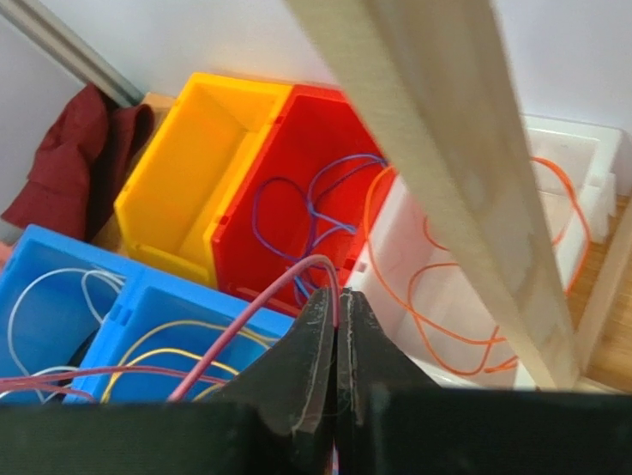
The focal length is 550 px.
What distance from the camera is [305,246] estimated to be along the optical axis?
459 millimetres

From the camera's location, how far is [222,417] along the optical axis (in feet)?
0.114

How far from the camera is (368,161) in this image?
467mm

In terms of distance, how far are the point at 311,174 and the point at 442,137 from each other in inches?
15.13

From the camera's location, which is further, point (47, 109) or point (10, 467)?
point (47, 109)

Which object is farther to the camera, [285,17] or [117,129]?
[117,129]

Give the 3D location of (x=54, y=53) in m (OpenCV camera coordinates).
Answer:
(-0.291, -0.205, 0.626)

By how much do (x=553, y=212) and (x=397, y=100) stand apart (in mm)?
337

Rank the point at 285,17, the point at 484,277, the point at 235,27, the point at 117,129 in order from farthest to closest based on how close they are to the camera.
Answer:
the point at 117,129 → the point at 235,27 → the point at 285,17 → the point at 484,277

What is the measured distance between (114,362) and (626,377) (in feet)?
1.039

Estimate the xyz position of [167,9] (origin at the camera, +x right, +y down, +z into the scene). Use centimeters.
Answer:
(-11.8, -18.3, 44.6)

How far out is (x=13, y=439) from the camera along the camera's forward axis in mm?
34

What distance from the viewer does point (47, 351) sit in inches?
19.19

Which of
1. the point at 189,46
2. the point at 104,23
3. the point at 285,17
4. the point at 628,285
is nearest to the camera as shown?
the point at 628,285

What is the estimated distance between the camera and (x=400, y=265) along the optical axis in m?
0.364

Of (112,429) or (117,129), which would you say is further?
(117,129)

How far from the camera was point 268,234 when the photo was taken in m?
0.441

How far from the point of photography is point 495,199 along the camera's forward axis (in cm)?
10.6

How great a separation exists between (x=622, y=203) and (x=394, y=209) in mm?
150

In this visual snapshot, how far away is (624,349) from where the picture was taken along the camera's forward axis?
12.77 inches

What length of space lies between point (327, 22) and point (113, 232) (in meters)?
0.559

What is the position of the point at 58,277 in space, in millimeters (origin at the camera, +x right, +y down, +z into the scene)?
(-218, 34, 477)

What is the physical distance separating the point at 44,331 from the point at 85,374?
14.8 cm
